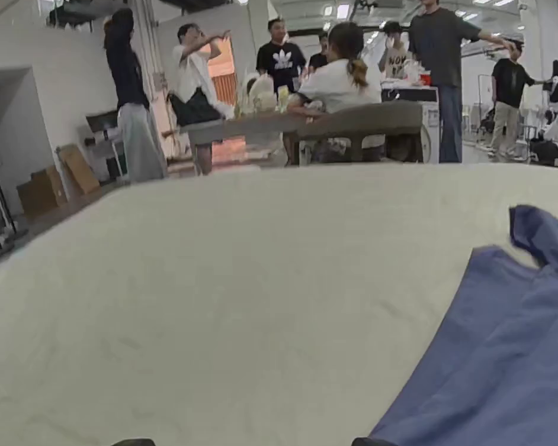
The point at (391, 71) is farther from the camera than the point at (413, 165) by two hundred fifty-one centimetres.
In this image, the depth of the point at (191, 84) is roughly two hundred fourteen centimetres.
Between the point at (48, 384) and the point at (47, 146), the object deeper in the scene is the point at (47, 146).
